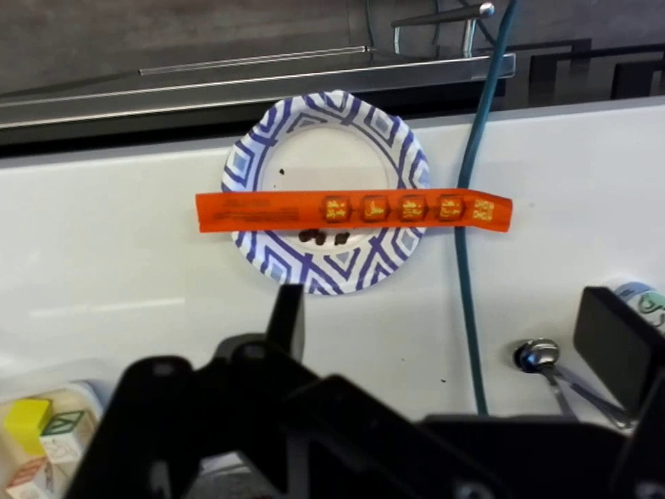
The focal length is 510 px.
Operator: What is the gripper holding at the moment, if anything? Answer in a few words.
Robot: Nothing that can be seen
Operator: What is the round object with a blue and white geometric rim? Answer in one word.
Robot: Plate
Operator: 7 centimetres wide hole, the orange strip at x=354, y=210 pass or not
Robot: yes
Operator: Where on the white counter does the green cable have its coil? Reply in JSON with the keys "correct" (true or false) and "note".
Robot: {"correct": false, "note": "The cable is not coiled; it runs nearly straight across the counter."}
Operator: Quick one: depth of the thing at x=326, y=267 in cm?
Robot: 40.1 centimetres
